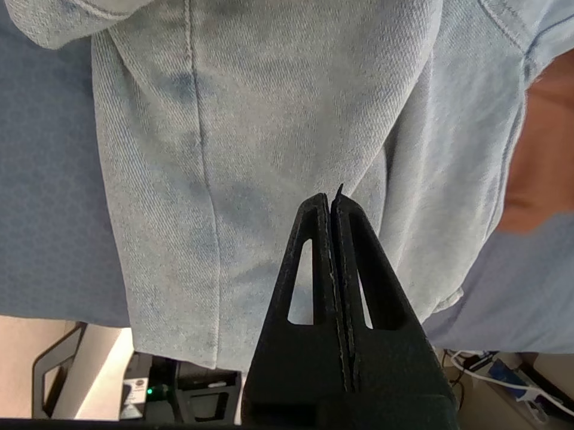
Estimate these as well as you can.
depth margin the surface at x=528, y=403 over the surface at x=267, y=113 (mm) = 1066
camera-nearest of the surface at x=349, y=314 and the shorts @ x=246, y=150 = surface at x=349, y=314
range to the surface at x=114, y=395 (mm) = 684
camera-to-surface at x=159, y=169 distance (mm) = 197
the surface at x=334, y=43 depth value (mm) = 168
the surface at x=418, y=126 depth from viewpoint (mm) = 217
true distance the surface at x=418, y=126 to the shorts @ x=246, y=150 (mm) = 97
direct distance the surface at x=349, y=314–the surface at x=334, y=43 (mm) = 126
